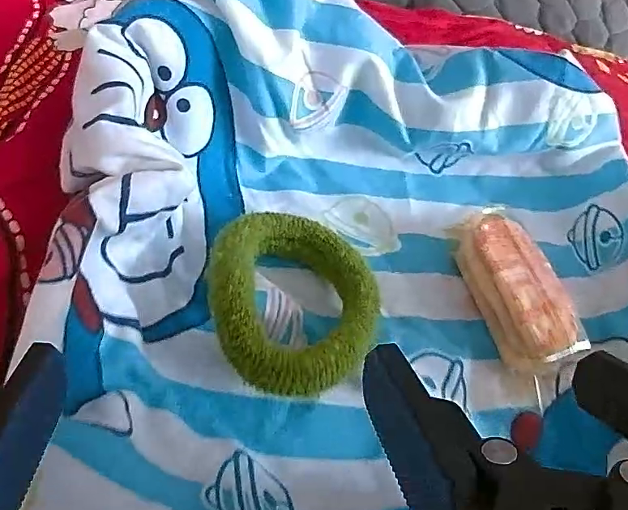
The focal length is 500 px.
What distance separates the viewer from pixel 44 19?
272 mm

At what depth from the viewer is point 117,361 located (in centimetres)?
16.4

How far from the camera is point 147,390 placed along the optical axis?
0.545ft

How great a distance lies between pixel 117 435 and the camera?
13.4cm

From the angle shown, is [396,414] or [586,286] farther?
[586,286]

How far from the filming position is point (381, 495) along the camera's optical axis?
17.4 centimetres

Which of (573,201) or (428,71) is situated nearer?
(428,71)

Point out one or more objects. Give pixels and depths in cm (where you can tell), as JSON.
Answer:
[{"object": "blue-and-white striped cartoon-print cloth", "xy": [390, 183], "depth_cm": 26.4}, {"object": "clear plastic wrapper", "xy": [511, 287]}, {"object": "fuzzy green fabric ring", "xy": [291, 304]}]

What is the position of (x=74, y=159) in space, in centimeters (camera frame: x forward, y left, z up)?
(16.6, 8.7, 3.5)

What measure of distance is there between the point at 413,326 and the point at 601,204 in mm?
147

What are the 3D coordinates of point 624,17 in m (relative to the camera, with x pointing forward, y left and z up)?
(0.513, -0.427, 0.292)

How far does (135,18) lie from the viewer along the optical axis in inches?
7.22

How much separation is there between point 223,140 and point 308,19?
72mm

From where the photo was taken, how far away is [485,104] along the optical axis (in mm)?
245

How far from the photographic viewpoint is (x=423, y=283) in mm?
232

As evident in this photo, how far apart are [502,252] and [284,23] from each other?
144 millimetres

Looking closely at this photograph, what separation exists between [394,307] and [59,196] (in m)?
0.158

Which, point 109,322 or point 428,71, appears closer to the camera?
point 109,322
